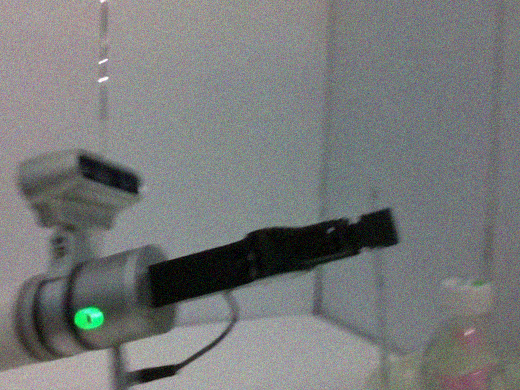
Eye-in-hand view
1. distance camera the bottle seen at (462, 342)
32.1 cm
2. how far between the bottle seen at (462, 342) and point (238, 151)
60.6 cm
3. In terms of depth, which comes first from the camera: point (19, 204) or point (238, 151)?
point (19, 204)
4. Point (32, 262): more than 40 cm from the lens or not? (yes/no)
yes
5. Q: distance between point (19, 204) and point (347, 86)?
56.8 cm
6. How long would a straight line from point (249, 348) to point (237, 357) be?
4.1 cm
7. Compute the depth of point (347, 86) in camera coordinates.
87.9 cm
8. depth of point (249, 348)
74.3 cm
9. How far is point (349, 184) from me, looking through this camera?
86.6 cm
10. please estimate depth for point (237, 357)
70.6 cm
